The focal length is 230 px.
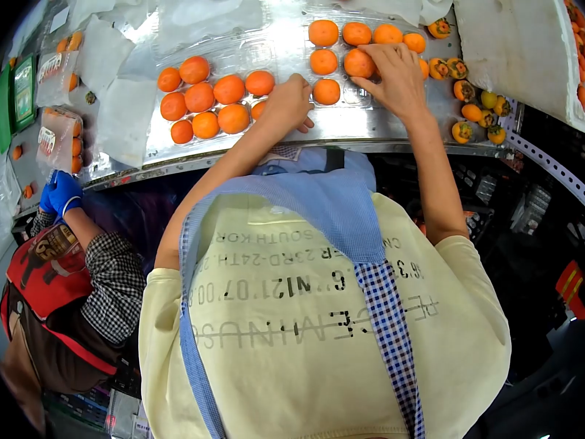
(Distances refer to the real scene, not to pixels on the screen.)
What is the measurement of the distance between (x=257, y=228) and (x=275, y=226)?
1.5 centimetres

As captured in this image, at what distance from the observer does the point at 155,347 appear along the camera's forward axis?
151mm

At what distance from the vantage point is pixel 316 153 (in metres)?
0.327

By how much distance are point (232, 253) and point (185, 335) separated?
8.1 centimetres

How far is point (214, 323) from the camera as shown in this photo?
0.457 feet

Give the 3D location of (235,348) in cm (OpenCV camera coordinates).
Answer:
(-3.9, 8.6, 12.9)

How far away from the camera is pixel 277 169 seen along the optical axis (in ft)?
0.997

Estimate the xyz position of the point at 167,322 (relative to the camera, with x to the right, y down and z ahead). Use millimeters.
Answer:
(-112, 91, 163)

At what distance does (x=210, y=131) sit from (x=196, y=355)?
33.6cm

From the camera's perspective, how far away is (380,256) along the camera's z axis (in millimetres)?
158

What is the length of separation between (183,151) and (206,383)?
40.2cm

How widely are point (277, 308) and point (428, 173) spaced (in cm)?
28.2

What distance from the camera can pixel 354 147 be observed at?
383 millimetres

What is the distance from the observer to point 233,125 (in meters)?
0.340

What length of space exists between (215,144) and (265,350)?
1.215ft

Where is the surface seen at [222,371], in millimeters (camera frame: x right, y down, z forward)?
(-48, 102, 121)

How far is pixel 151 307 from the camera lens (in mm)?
200

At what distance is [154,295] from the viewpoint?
0.211 meters
